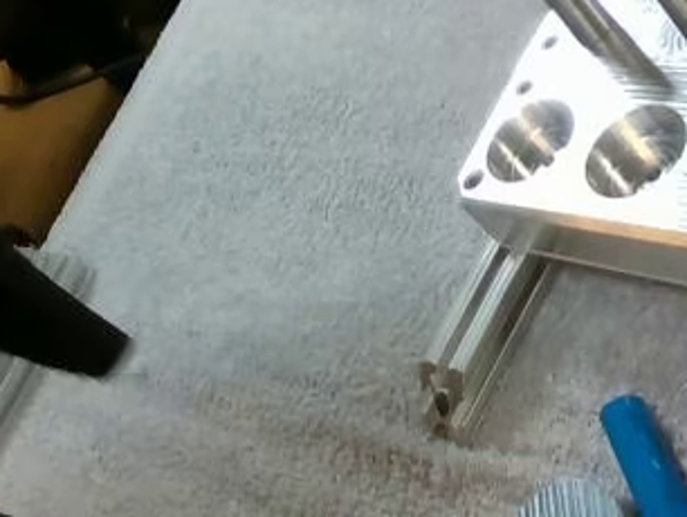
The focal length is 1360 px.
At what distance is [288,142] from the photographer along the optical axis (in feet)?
2.496

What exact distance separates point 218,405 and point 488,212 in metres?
0.196

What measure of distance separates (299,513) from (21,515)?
0.201 metres

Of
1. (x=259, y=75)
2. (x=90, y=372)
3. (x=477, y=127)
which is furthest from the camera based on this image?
(x=259, y=75)

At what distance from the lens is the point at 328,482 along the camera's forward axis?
1.969 feet

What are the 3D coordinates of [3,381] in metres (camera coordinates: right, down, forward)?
(-0.199, 0.072, 0.795)

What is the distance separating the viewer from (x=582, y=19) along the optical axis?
21.52 inches

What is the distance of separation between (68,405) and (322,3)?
277mm

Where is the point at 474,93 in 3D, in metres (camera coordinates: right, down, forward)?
(0.065, -0.081, 0.680)

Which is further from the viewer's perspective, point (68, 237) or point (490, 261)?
point (68, 237)

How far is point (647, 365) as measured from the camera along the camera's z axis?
0.528 m

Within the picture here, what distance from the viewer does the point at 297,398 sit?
0.642m

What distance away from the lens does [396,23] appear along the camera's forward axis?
29.69 inches

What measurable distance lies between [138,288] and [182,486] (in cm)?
15.5

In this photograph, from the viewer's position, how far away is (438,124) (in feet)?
2.247

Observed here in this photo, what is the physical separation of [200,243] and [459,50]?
0.179 metres

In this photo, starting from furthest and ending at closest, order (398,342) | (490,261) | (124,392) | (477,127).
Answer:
(124,392)
(477,127)
(398,342)
(490,261)

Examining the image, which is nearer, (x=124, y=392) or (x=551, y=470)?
(x=551, y=470)

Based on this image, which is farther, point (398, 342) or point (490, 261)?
point (398, 342)

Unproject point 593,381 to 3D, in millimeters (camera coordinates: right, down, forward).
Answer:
(99, 48, 539)

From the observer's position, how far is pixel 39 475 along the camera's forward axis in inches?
29.14

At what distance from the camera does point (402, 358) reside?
0.613m

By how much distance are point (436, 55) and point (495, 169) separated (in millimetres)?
177
